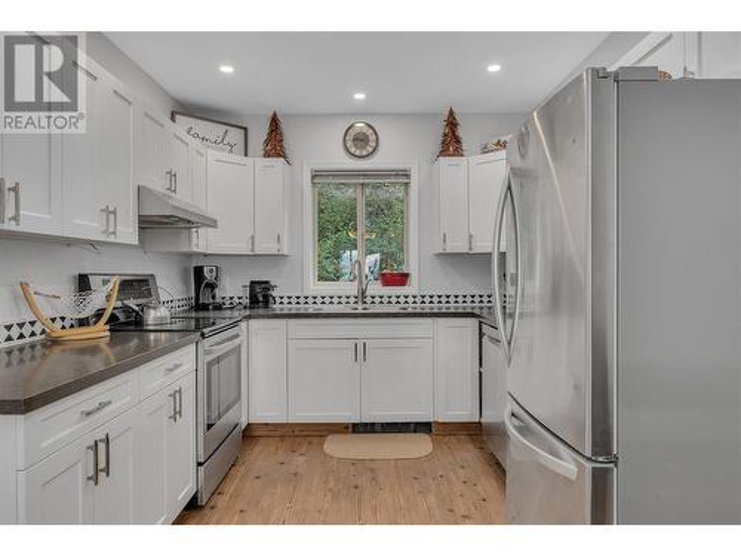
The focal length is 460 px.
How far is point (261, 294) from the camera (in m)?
3.820
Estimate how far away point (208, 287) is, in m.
3.666
